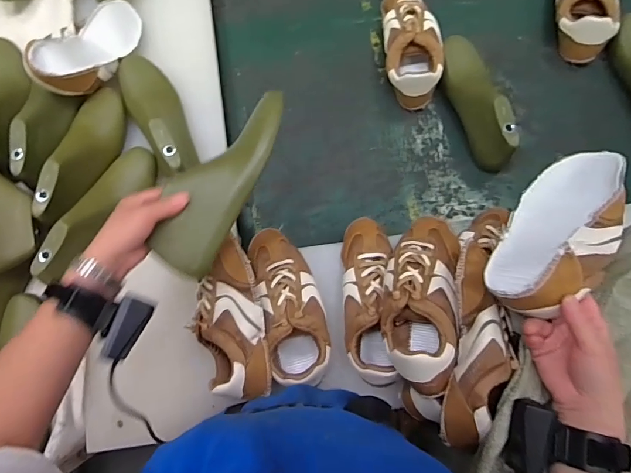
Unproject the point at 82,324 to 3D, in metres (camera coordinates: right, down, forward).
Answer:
(-0.227, 0.085, 0.386)

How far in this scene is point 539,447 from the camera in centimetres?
42.3

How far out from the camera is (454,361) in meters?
0.494

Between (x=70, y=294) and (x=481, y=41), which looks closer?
(x=70, y=294)

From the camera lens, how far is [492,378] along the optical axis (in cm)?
46.1

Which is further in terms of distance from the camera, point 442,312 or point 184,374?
point 184,374

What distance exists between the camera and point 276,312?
22.07 inches

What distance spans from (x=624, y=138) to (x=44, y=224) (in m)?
0.954

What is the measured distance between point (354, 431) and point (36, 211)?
1.634 feet

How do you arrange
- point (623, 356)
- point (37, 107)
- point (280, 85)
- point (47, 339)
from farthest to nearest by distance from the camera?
point (280, 85), point (37, 107), point (623, 356), point (47, 339)

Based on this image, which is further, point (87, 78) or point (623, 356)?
point (87, 78)

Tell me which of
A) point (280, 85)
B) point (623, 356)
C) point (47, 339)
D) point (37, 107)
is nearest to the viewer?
point (47, 339)

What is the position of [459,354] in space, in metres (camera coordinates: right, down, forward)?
(0.162, 0.134, 0.495)

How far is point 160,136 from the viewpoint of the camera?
0.570 m

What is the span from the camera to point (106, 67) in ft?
2.069

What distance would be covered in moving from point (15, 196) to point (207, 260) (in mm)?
307

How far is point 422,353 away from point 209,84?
532 millimetres

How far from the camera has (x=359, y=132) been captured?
721mm

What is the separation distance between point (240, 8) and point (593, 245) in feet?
2.276

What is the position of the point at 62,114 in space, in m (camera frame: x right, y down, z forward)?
(-0.406, -0.196, 0.633)

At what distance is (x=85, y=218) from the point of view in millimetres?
555

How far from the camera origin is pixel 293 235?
2.234 feet

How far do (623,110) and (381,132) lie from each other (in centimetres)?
41.6
